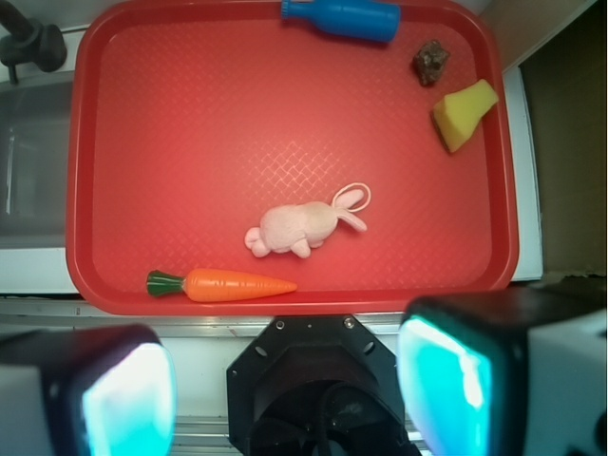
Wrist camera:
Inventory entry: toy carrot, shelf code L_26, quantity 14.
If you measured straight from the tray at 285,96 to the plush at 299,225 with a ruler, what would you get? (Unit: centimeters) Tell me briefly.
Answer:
It's about 13 cm.
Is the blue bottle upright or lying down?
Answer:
lying down
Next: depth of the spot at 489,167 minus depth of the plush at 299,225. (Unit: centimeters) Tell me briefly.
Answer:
Something like 4 cm.
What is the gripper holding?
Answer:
nothing
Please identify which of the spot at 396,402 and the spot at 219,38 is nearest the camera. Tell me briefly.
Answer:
The spot at 396,402, it seems.
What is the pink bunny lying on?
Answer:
the red tray
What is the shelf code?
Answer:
The shelf code is L_26.
